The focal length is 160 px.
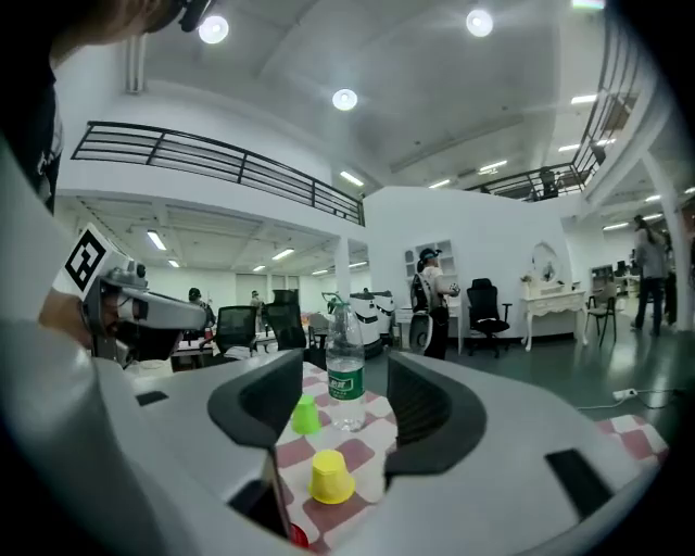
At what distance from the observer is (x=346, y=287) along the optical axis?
134.92 inches

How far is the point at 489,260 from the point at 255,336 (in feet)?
11.627

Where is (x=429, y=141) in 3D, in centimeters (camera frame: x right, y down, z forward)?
(291.1, -445.4, 432.1)

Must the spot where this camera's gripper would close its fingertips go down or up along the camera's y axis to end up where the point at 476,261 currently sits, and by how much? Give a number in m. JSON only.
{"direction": "up", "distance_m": 0.252}

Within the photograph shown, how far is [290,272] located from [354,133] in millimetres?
5320

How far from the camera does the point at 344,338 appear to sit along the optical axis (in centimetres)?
33.7

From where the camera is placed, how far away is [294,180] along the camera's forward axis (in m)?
3.182

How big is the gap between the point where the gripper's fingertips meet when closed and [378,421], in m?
0.392

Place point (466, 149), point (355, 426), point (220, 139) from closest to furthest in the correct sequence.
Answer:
point (355, 426) < point (220, 139) < point (466, 149)

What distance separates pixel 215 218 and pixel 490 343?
542.1 centimetres

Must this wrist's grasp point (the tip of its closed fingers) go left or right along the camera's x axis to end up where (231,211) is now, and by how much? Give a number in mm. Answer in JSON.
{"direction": "left", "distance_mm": 1687}

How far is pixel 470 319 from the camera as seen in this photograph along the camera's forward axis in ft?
7.080

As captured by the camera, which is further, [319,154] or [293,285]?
[293,285]

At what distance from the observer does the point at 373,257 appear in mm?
3945

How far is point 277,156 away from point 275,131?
81.3 centimetres

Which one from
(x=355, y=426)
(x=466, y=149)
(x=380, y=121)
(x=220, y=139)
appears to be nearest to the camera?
(x=355, y=426)

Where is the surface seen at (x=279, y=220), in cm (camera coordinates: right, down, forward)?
(-109.0, -88.6, 263.2)

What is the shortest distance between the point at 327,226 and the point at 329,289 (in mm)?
4167

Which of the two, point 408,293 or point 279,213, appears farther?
point 408,293

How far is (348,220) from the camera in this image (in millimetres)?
3736

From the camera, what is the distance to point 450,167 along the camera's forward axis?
17.701 feet

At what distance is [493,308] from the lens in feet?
6.745

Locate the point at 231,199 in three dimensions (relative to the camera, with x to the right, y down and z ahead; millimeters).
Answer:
(-1667, -1101, 2060)

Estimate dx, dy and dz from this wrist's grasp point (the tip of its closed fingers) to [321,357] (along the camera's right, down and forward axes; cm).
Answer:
(-20.7, 78.9, 141.0)

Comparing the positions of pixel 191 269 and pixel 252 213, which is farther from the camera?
pixel 191 269

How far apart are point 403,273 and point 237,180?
140.29 inches

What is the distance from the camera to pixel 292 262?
229.90 inches
